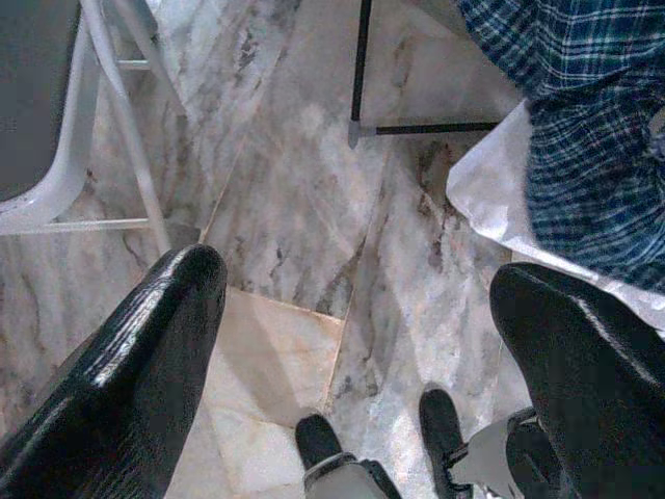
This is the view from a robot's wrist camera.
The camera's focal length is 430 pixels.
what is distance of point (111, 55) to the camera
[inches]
about 19.0 in

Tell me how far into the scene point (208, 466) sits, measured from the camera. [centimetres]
about 68.4 cm

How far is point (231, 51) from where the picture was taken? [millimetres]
about 932 mm

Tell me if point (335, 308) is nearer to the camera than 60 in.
yes

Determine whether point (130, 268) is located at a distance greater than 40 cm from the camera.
yes

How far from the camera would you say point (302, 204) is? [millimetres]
about 840 mm

